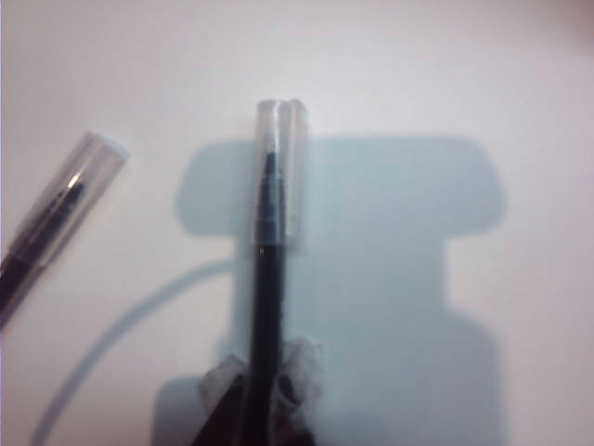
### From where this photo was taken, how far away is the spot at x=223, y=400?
86 millimeters.

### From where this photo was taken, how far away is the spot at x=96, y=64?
117 millimeters.

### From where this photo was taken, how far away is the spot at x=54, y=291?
111 millimeters.

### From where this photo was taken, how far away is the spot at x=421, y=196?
104 millimeters.

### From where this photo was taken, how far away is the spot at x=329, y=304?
104 millimeters.

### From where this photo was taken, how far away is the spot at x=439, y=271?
102 millimeters.

